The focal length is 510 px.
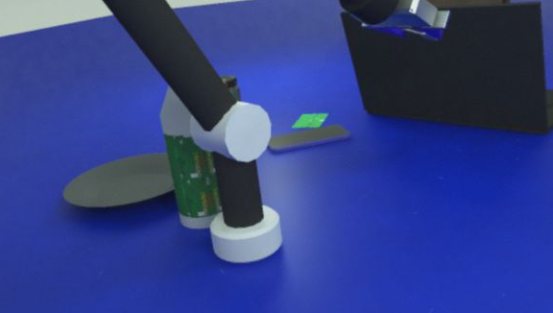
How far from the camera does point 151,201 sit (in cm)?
71.9

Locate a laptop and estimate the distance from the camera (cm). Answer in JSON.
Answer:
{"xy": [463, 71], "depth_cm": 80.6}

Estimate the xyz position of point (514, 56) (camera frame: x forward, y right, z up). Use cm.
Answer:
(73.9, 33.8, 14.3)

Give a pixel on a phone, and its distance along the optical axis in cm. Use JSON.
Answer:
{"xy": [307, 138], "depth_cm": 87.6}

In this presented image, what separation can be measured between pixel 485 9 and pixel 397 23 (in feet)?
0.491

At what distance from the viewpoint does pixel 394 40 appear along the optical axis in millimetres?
856

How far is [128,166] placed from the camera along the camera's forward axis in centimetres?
83.6

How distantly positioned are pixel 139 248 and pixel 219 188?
138mm

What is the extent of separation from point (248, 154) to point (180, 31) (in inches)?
5.43

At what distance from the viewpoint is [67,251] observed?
616 mm

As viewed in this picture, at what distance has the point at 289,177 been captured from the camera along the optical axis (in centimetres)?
74.9

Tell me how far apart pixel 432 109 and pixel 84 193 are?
584 mm

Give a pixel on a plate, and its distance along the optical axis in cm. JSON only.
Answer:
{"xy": [122, 182], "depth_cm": 79.7}

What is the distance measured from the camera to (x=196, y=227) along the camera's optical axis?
63.0 cm

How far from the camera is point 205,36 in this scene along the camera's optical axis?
268.9cm

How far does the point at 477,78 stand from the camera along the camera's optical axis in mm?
797

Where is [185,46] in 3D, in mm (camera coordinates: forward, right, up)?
(451, -81, 98)

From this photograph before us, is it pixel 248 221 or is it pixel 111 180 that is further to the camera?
pixel 111 180
